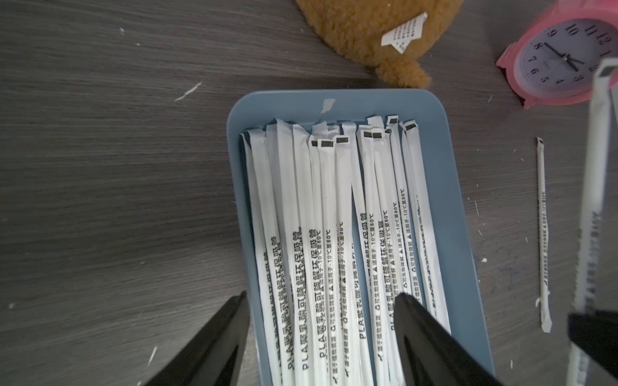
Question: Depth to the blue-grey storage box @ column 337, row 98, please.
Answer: 17.1 centimetres.

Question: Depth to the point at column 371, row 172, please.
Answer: 20.0 centimetres.

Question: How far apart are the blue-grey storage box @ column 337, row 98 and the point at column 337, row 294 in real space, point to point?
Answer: 14.7 centimetres.

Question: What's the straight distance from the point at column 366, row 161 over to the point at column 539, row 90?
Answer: 28.0 centimetres.

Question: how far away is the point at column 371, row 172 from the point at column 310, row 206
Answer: 6.6 centimetres.

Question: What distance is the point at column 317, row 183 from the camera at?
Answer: 18.5 centimetres.

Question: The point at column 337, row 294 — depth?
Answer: 18.1 centimetres.

